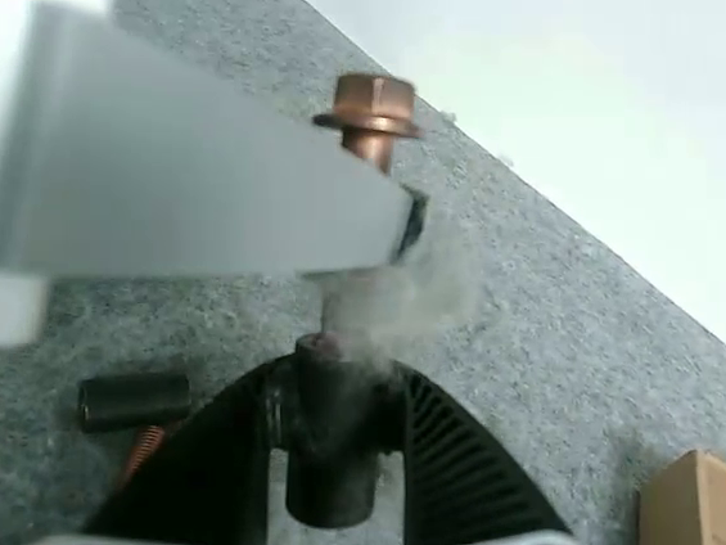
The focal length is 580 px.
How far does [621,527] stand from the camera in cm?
26.5

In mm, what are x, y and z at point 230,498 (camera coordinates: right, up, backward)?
(-19, -32, -84)

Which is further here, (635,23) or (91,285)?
(635,23)

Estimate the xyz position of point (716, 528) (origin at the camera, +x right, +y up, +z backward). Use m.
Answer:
(0.171, -0.124, -0.280)

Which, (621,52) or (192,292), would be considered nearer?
(192,292)

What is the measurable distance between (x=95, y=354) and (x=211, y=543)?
159 millimetres

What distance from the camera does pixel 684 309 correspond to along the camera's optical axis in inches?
17.31

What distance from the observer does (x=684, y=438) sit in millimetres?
331

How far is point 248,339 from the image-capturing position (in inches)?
9.76

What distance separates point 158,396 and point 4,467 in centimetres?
4.8

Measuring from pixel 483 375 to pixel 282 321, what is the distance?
107mm

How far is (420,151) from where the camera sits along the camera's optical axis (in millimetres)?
437

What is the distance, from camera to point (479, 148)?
48.5 cm

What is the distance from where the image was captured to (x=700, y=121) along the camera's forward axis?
15.35 inches

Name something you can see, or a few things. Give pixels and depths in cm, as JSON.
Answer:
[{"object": "spare sleeve", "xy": [132, 402], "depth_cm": 19.7}, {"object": "black sleeve", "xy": [328, 468], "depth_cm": 10.6}]

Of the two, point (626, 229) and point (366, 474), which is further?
point (626, 229)

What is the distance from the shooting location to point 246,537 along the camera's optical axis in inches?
3.12

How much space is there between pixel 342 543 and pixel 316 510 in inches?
4.32
